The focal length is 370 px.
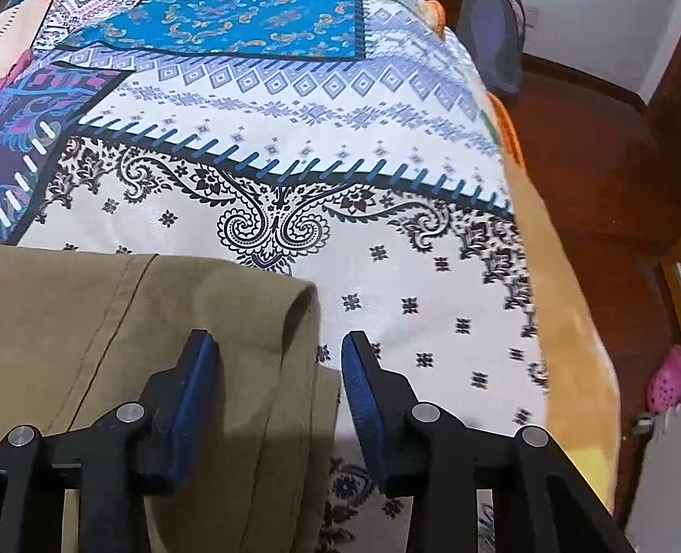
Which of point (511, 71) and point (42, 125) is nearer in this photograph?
point (42, 125)

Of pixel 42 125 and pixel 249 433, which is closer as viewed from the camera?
pixel 249 433

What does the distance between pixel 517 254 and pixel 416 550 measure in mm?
145

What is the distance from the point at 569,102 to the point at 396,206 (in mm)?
1616

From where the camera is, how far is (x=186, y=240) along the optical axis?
0.463 ft

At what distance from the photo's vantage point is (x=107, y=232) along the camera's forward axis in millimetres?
131

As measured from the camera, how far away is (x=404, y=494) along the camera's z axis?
0.07 meters

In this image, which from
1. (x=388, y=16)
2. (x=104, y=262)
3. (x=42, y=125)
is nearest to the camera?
(x=104, y=262)

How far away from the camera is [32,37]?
0.29 metres

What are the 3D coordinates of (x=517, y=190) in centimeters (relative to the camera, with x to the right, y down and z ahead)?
(10.3, -4.6, 19.3)

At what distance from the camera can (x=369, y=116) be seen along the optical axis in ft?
0.61

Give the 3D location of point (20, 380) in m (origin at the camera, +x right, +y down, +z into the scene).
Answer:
(-0.094, 0.034, 0.079)

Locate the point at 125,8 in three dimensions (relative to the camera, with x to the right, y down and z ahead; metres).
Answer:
(-0.243, -0.323, 0.307)

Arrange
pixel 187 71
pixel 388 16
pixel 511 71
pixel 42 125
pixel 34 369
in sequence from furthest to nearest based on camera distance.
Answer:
1. pixel 511 71
2. pixel 388 16
3. pixel 187 71
4. pixel 42 125
5. pixel 34 369

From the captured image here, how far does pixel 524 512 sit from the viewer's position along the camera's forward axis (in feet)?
0.18

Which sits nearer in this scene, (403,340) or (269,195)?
(403,340)

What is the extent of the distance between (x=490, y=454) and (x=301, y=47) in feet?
0.85

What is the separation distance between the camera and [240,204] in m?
0.15

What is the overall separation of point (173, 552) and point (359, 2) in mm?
373

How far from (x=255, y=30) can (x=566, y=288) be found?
280 mm

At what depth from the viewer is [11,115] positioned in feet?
0.44

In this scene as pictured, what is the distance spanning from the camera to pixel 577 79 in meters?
1.34

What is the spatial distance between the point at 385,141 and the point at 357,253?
0.214 ft
